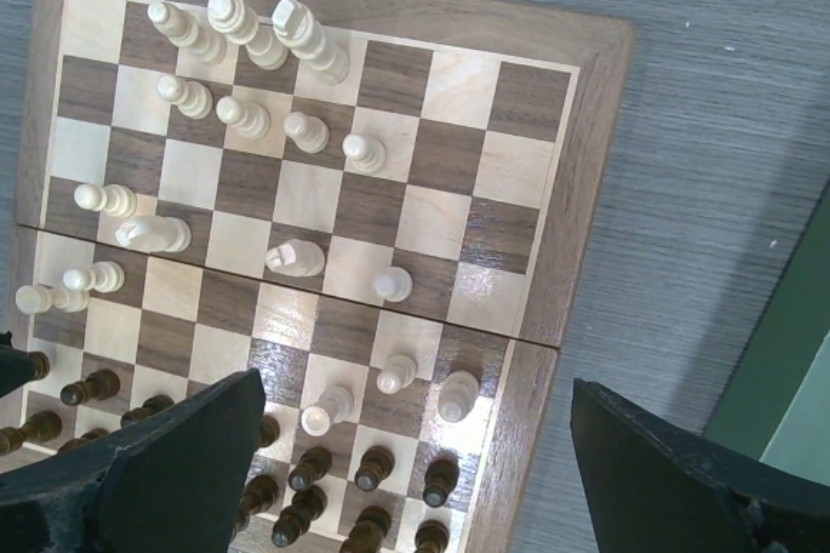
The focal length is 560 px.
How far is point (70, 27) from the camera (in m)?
0.272
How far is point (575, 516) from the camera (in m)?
0.287
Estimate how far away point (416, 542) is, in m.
0.266
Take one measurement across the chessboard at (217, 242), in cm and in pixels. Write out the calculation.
Real span: about 28.4 cm
Edges: (16, 196), (566, 323)
Span in pixels = sqrt((566 - 16)^2 + (323 - 196)^2) = 564 px
